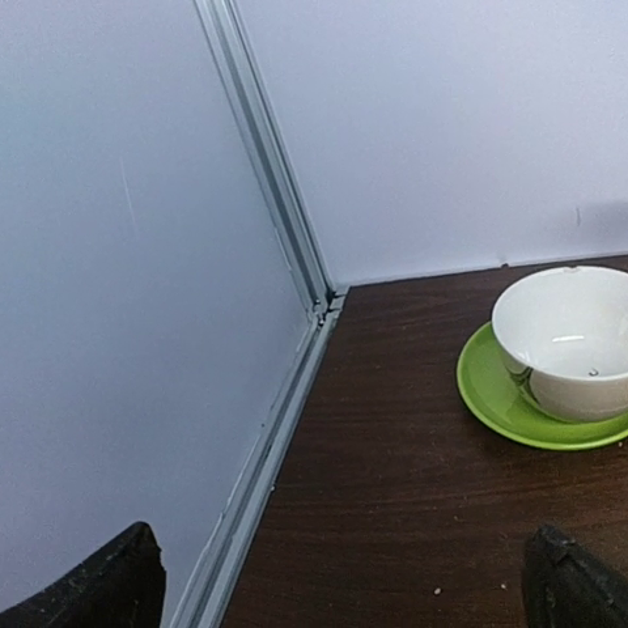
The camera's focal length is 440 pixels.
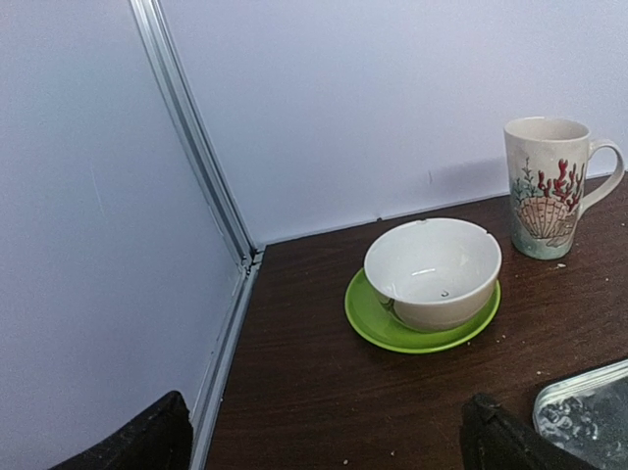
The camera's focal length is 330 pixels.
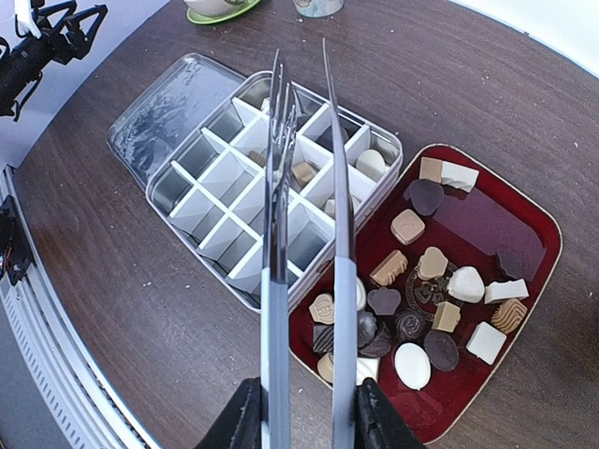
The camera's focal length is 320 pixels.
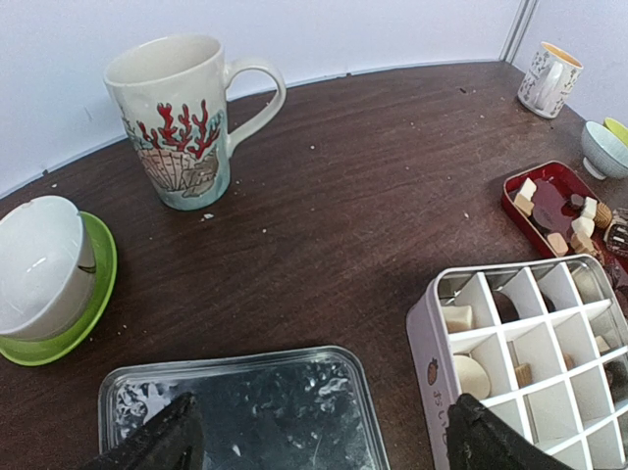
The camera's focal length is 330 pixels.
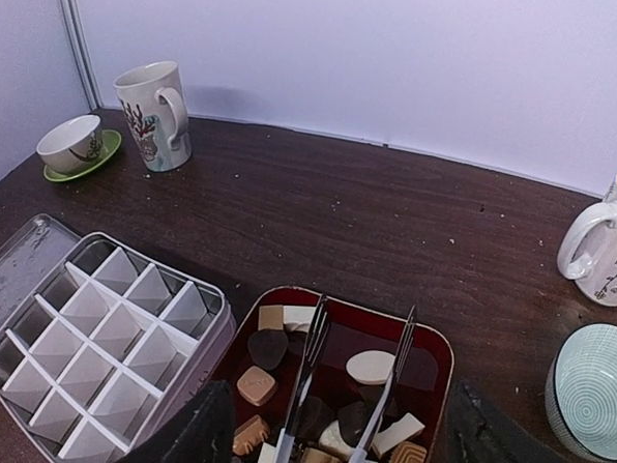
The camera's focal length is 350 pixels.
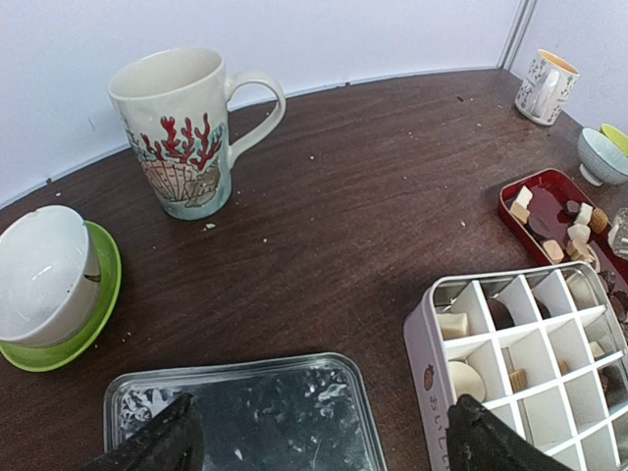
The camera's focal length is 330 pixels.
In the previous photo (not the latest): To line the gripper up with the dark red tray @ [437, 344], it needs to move 8.1 centimeters to the right.
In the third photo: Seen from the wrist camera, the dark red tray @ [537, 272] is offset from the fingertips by 21.4 centimeters to the right.
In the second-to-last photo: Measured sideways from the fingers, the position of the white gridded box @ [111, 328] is 17.8 centimeters to the left.
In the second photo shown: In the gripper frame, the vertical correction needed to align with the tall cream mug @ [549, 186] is 3.1 centimeters up.
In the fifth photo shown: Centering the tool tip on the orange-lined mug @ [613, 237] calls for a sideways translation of 25.2 centimeters to the right.
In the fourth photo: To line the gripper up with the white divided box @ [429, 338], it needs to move 6.7 centimeters to the right.
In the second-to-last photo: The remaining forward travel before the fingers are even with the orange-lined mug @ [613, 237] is 15.7 centimeters.
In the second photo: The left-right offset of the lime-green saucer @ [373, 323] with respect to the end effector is 4.4 centimeters to the right.
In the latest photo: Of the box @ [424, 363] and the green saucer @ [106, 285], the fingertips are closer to the box.
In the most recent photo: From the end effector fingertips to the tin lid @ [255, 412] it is 13.5 centimeters.
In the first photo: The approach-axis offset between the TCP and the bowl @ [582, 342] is 18.7 centimeters.
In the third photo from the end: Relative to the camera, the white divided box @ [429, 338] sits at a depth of 20.1 centimeters.
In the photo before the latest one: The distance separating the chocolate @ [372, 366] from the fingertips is 16.4 centimeters.
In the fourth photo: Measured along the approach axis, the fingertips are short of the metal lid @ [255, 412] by 7.0 centimeters.
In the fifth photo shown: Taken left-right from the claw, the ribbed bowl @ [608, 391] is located 22.5 centimeters to the right.
